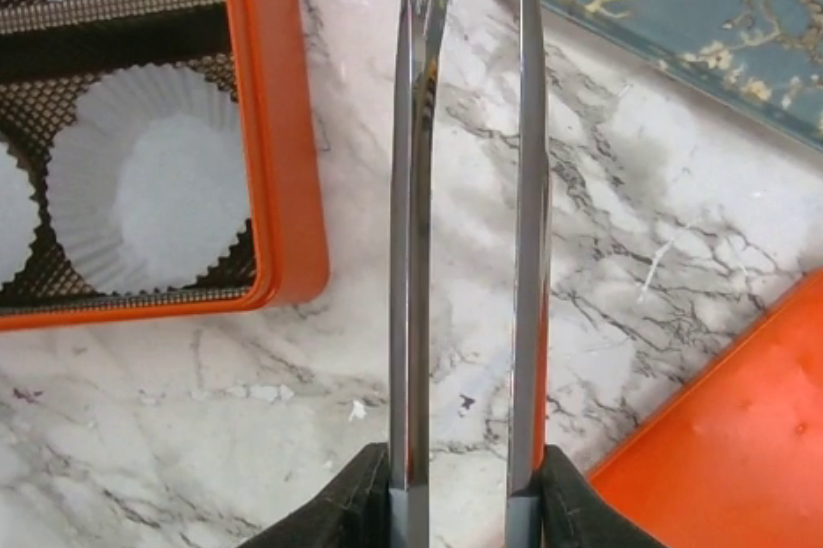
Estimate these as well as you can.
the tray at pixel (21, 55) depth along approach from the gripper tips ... 0.174m
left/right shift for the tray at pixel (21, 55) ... Left 0.172m
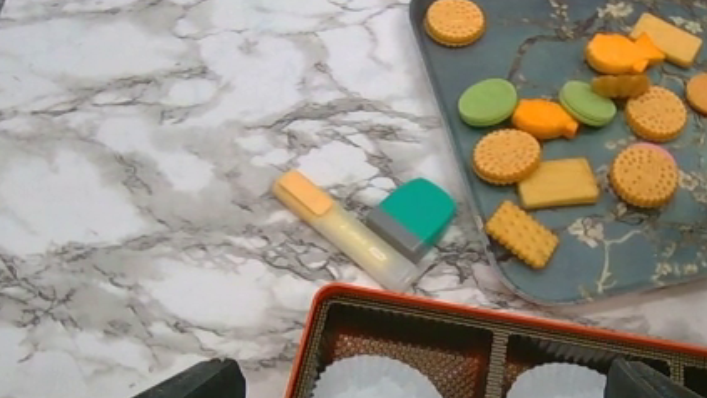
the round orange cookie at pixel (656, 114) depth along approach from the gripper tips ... 0.343m
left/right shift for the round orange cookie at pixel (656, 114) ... Right 0.163m
